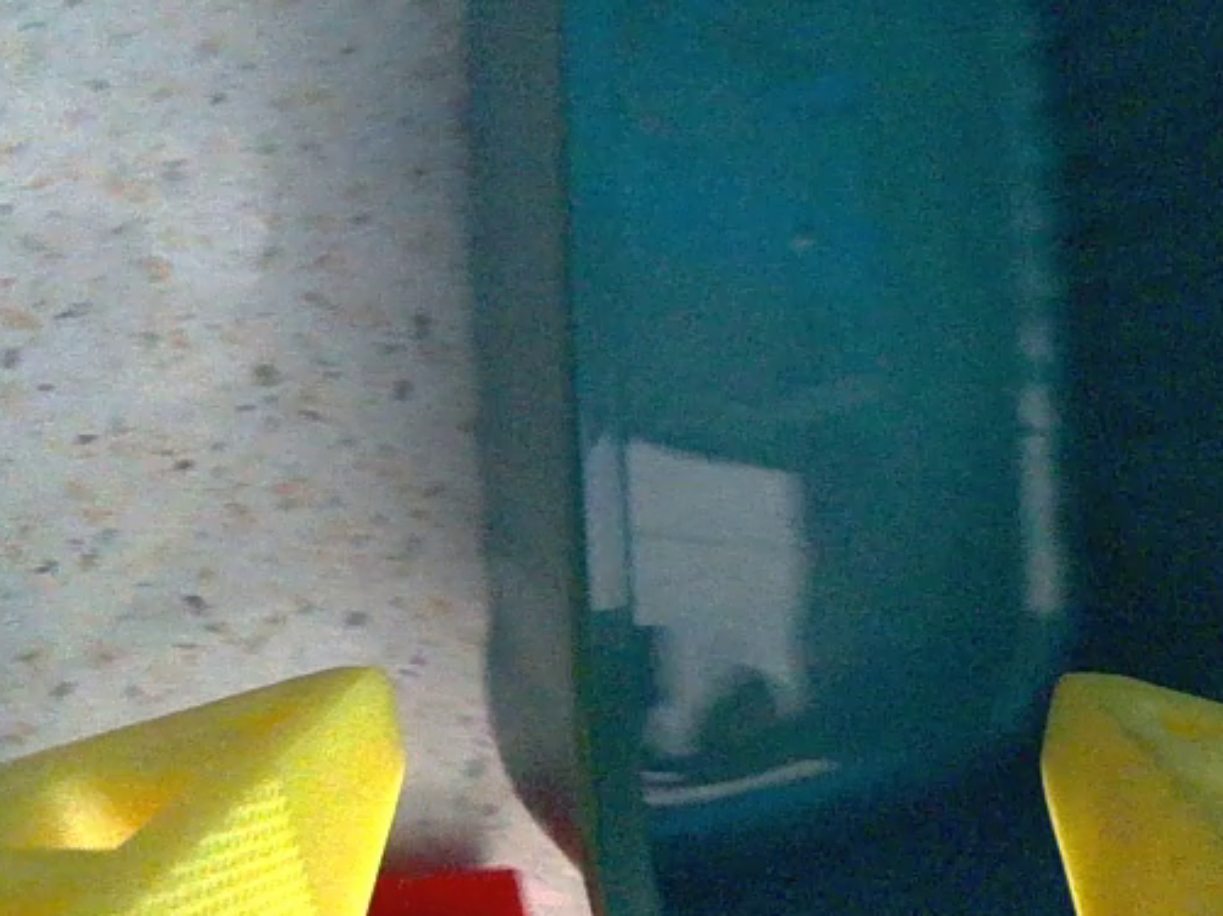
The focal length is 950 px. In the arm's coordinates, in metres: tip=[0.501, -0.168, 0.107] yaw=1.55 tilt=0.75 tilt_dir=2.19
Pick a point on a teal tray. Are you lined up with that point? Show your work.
Teal tray: pixel (782, 274)
Going straight down, the gripper lands at: (412, 540)
Gap right in the picture ≈ 0.078 m
Gap up in the picture ≈ 0.049 m
Picture right, in the arm's axes = (cos(yaw), sin(yaw)) = (cos(1.55), sin(1.55)) = (0.021, 1.000)
Picture up, in the arm's axes = (-sin(yaw), cos(yaw)) = (-1.000, 0.021)
Move = gap right × picture right + gap up × picture up = 0.078 × (0.021, 1.000) + 0.049 × (-1.000, 0.021) = (-0.047, 0.079) m
Goal = tip + move = (0.501, -0.168) + (-0.047, 0.079) = (0.454, -0.089) m
Length of the move = √((-0.047)² + 0.079²) = 0.092 m
Lined up (within 0.02 m)? 0.092 ≥ 0.02, so no
